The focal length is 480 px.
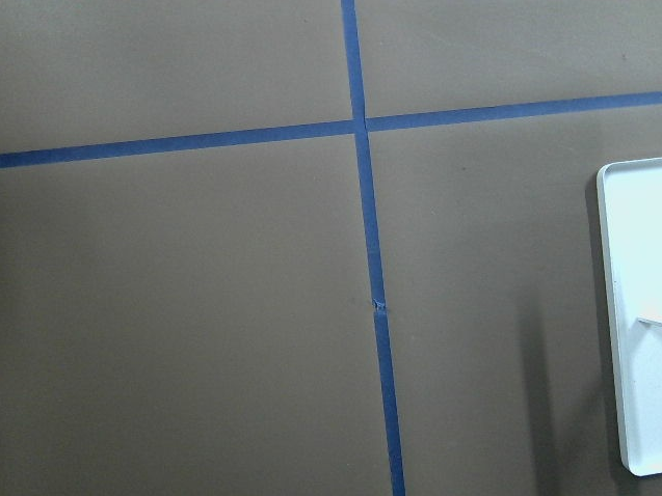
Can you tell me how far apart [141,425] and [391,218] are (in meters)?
0.238

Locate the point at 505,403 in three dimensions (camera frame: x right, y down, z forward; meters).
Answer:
(0.133, 0.118, 0.367)

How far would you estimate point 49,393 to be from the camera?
347 millimetres

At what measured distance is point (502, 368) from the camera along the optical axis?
14.43 inches

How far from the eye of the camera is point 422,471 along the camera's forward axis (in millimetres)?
365

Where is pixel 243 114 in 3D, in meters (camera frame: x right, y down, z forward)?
(-0.063, -0.096, 0.349)

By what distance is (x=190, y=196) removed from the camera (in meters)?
0.349

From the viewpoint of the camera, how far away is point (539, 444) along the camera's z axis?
0.370 meters

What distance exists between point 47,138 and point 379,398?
0.305 m

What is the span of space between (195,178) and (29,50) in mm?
146

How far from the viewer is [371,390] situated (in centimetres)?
36.1

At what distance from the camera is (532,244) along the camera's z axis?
36.5cm

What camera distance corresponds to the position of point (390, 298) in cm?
36.0

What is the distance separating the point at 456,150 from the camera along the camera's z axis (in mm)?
360

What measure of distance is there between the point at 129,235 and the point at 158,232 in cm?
2.1

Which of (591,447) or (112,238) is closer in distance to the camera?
(112,238)

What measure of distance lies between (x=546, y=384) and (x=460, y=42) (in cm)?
26.6

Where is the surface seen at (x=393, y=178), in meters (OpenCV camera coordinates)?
(0.046, -0.051, 0.358)

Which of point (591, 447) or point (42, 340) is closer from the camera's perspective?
point (42, 340)

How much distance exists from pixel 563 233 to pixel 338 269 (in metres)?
0.173
